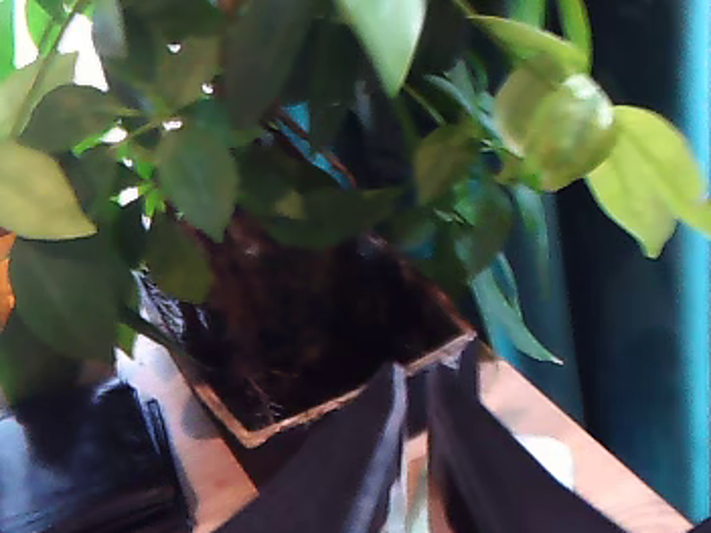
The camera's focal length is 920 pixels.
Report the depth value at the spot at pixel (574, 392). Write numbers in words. twenty-seven inches
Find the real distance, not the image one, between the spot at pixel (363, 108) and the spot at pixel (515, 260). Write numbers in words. nine inches
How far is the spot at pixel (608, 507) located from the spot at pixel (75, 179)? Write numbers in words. ten inches
